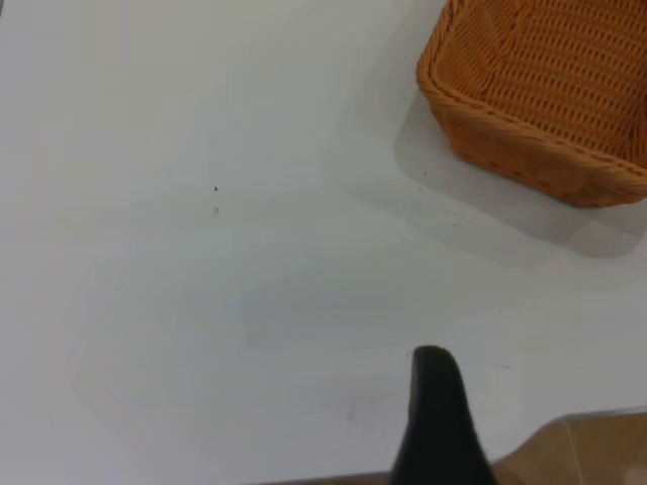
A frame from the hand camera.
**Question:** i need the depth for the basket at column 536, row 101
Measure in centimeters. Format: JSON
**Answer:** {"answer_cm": 51.9}

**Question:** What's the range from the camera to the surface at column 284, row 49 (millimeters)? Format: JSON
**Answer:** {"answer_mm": 574}

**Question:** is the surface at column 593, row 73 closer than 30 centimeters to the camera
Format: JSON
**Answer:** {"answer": false}

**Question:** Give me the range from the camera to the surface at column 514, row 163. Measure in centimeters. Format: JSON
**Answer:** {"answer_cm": 46.0}

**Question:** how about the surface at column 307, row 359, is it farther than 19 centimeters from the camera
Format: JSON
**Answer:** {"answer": true}

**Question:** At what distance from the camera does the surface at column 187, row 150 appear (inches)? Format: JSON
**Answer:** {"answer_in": 20.7}

